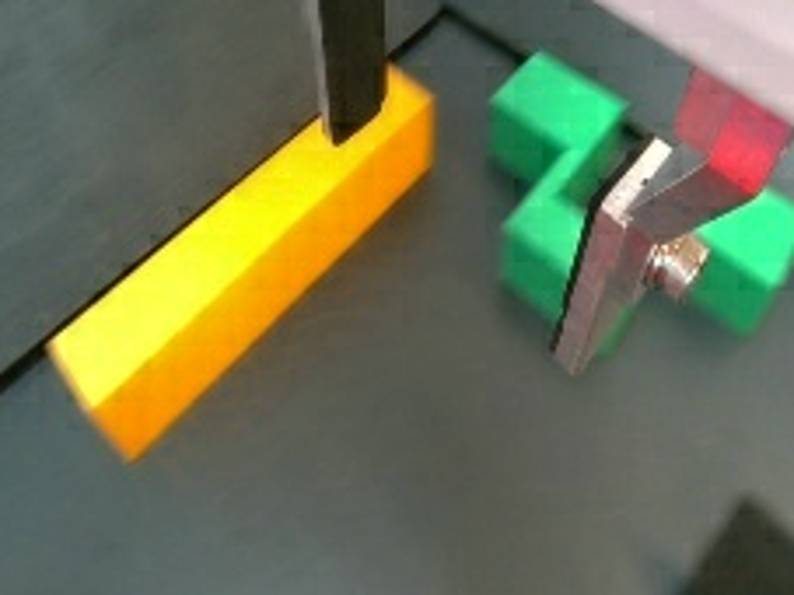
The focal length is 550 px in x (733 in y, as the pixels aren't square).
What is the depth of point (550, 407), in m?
0.25
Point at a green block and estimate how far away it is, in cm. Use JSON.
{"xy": [547, 110], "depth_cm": 30.1}
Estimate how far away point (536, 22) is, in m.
0.35
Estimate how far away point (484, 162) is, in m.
0.33
